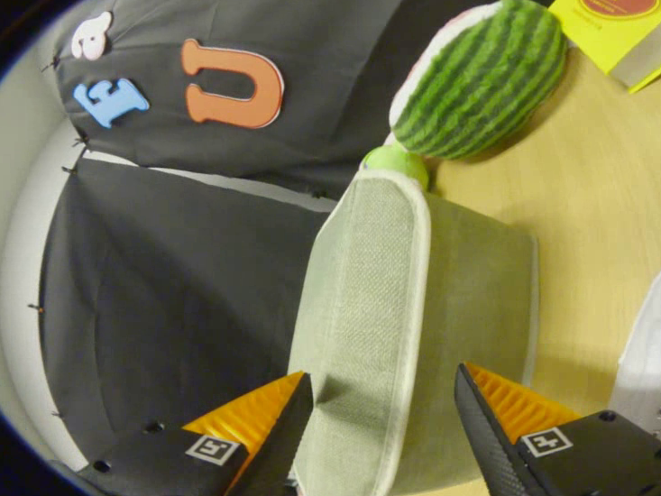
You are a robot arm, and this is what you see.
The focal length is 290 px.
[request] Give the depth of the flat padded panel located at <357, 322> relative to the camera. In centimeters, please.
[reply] Depth: 14.8 cm.
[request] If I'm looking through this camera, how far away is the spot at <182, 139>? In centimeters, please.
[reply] 77.7 cm or so.
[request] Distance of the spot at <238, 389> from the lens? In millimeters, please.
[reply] 969 mm, roughly.
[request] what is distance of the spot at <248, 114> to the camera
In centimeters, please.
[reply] Estimated at 64.3 cm.
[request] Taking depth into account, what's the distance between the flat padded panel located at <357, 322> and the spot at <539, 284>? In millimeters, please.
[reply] Looks like 173 mm.
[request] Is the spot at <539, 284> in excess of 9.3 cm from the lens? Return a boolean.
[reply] True
